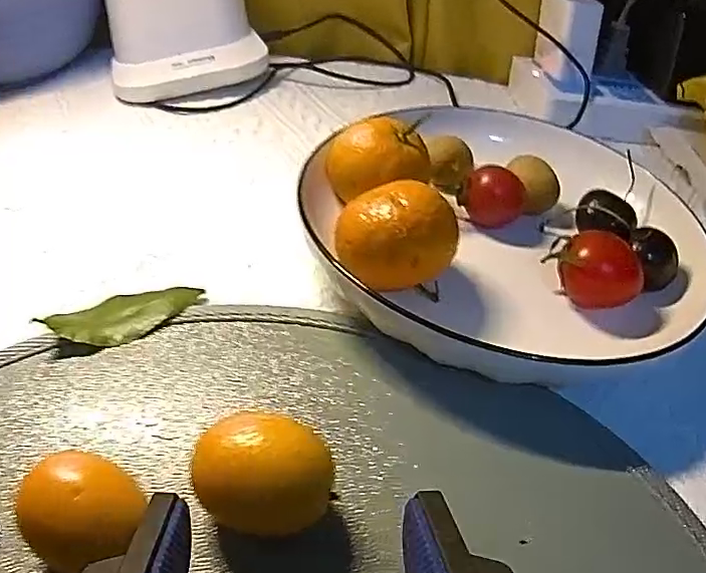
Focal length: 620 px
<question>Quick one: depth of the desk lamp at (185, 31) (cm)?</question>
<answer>37.6 centimeters</answer>
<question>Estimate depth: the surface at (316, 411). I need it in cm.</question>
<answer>18.9 centimeters</answer>
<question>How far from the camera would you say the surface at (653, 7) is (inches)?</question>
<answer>13.8 inches</answer>
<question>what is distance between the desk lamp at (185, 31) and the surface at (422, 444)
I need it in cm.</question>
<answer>31.9 centimeters</answer>
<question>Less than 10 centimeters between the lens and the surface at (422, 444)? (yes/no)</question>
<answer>No</answer>
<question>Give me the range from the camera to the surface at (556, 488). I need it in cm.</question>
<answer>17.2 centimeters</answer>
